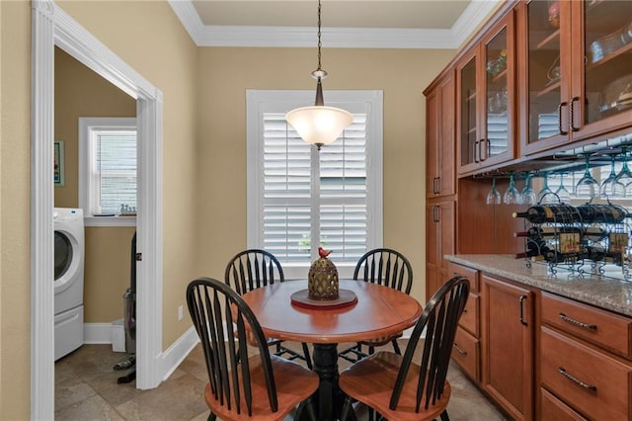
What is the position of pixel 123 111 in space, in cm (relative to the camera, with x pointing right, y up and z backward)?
(-191, 99, -323)

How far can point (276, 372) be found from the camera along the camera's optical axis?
161 centimetres

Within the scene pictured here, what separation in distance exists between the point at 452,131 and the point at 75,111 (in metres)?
3.53

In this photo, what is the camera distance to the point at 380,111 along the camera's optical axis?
10.7 feet

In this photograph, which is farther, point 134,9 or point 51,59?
point 134,9

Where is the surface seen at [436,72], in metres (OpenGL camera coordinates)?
(1.23, 1.40, -3.30)

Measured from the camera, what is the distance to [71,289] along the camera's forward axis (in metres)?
2.90

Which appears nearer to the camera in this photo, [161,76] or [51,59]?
[51,59]

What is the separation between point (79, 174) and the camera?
3164mm

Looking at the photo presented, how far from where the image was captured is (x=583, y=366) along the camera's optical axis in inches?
53.1

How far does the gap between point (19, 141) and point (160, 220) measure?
1208 millimetres

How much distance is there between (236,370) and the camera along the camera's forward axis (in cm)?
130

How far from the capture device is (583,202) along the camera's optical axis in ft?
6.58

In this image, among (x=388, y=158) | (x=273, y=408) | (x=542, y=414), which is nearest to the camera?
(x=273, y=408)

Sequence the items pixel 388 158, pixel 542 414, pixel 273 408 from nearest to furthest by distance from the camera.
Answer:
pixel 273 408, pixel 542 414, pixel 388 158

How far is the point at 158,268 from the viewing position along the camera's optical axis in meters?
2.41

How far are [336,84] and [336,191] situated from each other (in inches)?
42.4

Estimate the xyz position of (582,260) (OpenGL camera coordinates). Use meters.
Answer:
(1.47, -0.28, -1.79)

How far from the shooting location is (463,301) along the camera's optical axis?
1.40m

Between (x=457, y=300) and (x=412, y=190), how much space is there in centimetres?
204

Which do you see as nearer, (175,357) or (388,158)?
(175,357)

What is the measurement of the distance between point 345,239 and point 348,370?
5.60 ft

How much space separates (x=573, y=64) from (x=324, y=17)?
2.15m
